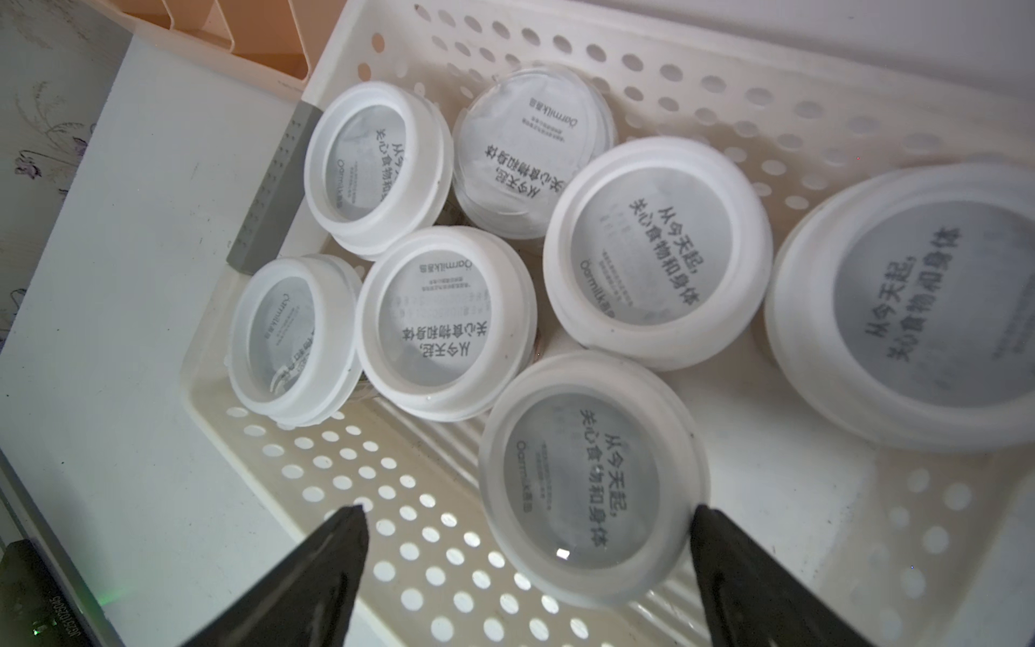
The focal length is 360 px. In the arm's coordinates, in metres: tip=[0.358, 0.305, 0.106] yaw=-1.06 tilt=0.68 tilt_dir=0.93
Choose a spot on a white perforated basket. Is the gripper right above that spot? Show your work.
White perforated basket: at (882, 524)
Spot straight below the gripper: (543, 502)
Error right in the image ≈ 0.112 m
Error up in the image ≈ -0.012 m
Image right, in the arm's axes = (cos(yaw), sin(yaw)) = (cos(-1.06), sin(-1.06)) = (0.489, -0.872)
Image up, in the arm's axes = (-sin(yaw), cos(yaw)) = (0.872, 0.489)
Move = error right · image right + error up · image up = 0.112 · (0.489, -0.872) + (-0.012) · (0.872, 0.489) = (0.044, -0.104) m
Goal = tip + move = (0.358, 0.305) + (0.044, -0.104) = (0.402, 0.201) m
Distance to move = √(0.044² + (-0.104)²) = 0.113 m
Lined up (within 0.02 m)? 0.113 ≥ 0.02, so no
